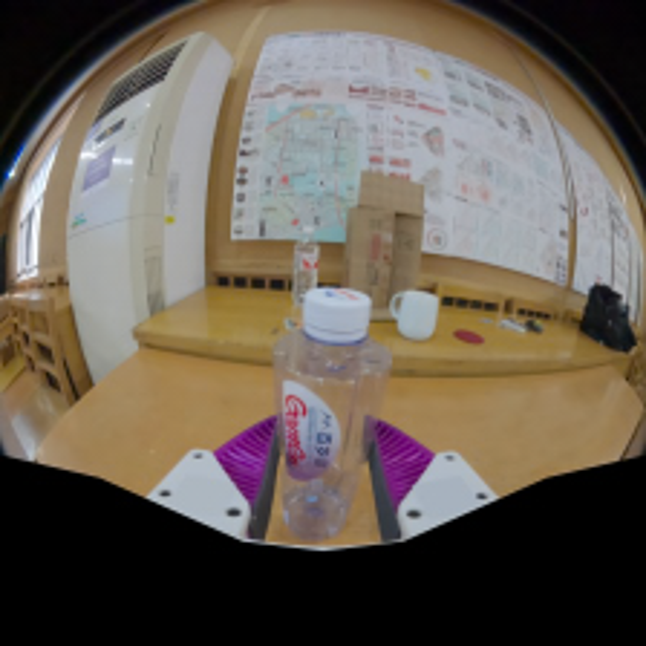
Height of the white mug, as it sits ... 14.6 cm
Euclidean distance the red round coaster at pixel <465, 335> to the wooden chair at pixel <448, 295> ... 37.0 cm
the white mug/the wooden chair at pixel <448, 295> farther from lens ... the wooden chair
